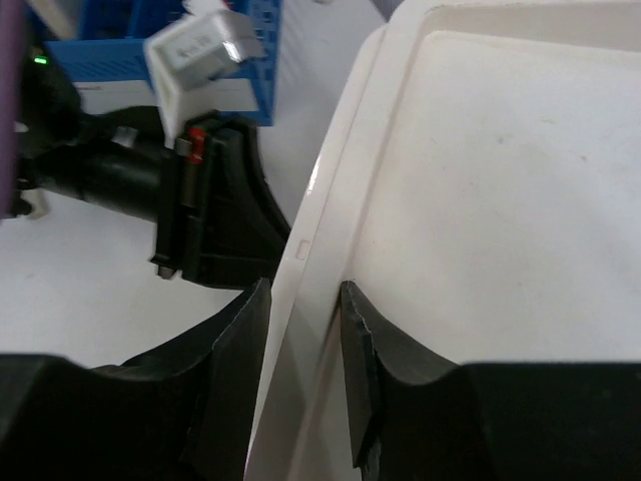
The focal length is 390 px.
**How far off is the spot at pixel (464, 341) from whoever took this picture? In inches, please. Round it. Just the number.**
6

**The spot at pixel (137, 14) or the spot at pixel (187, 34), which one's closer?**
spot at pixel (187, 34)

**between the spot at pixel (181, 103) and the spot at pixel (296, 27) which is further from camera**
spot at pixel (296, 27)

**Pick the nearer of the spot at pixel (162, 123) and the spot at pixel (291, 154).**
spot at pixel (162, 123)

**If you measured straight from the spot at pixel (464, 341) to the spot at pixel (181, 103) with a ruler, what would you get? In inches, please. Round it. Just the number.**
7

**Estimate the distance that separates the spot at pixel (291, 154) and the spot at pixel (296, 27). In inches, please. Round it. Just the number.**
7

